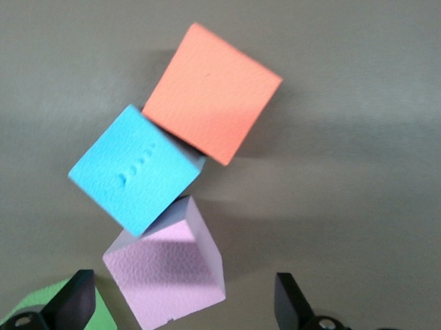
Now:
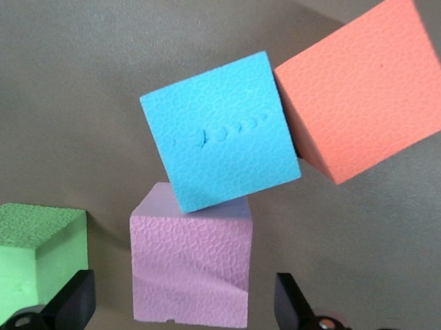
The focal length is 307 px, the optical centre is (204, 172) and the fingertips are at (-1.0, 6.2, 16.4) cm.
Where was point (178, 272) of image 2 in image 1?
[155, 281]
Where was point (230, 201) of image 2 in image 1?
[165, 213]
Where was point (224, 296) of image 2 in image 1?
[195, 283]
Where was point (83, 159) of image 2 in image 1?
[67, 233]
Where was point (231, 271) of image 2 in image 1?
[190, 262]
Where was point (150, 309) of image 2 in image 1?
[150, 318]
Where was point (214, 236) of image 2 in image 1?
[165, 243]
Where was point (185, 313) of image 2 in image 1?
[176, 309]
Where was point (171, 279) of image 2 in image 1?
[152, 288]
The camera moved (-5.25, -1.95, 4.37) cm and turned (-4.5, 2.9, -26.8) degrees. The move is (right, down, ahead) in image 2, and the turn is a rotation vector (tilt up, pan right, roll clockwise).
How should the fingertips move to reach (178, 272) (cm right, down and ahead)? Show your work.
In image 1: (155, 281)
Lens distortion: small
Corrected for the turn = (155, 281) rotated by (4.5, -2.9, 26.8) degrees = (102, 220)
Parallax in x = 102 − 178 = -76 px
Pixels from centre = 102 − 204 = -102 px
Depth = (focal length × move right − pixels from centre × move ahead) / parallax = (307 × (-5.25) − (-102) × 4.37) / (-76) = (-1611.75 − (-445.74)) / (-76) = -1166.01 / (-76) = 15.3 cm
Right of the camera = (x − centre x) × depth / focal length = (178 − 204) × 15.3 / 307 = -1.3 cm
Down from the camera = (y − centre y) × depth / focal length = (272 − 172) × 15.3 / 307 = 5.0 cm
From the fingertips = (right, down, depth) − fingertips = (-1.3, 5.0, 15.3) − (-1.0, 6.2, 16.4) = (-0.3, -1.2, -1.1) cm
Between the fingers? maybe
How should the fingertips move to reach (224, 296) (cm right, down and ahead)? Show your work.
In image 1: (195, 283)
Lens distortion: small
Corrected for the turn = (195, 283) rotated by (4.5, -2.9, 26.8) degrees = (137, 239)
Parallax in x = 137 − 224 = -87 px
Pixels from centre = 137 − 204 = -67 px
Depth = (focal length × move right − pixels from centre × move ahead) / parallax = (307 × (-5.25) − (-67) × 4.37) / (-87) = (-1611.75 − (-292.79)) / (-87) = -1318.96 / (-87) = 15.2 cm
Right of the camera = (x − centre x) × depth / focal length = (224 − 204) × 15.2 / 307 = 1.0 cm
Down from the camera = (y − centre y) × depth / focal length = (296 − 172) × 15.2 / 307 = 6.1 cm
From the fingertips = (right, down, depth) − fingertips = (1.0, 6.1, 15.2) − (-1.0, 6.2, 16.4) = (2.0, -0.1, -1.2) cm
Between the fingers? yes
